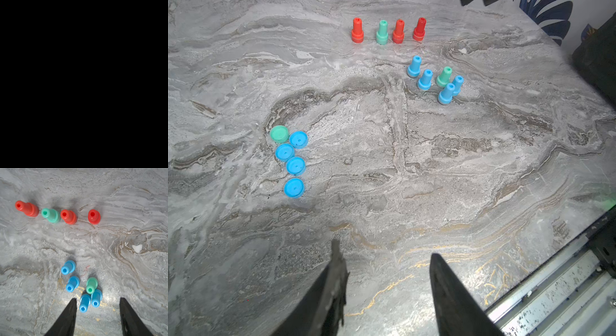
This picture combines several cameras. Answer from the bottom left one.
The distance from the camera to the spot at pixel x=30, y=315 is 0.272 meters.
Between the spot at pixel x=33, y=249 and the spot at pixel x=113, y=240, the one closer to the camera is the spot at pixel x=113, y=240.
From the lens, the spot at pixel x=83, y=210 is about 0.212 meters away.
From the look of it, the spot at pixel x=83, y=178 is 0.204 meters from the camera.
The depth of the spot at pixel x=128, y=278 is 0.204 meters.
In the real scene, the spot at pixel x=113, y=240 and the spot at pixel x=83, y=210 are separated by 0.091 meters, point to point.
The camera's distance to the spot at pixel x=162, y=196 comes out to 0.171 meters.
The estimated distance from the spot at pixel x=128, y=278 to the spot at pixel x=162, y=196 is 0.178 meters.
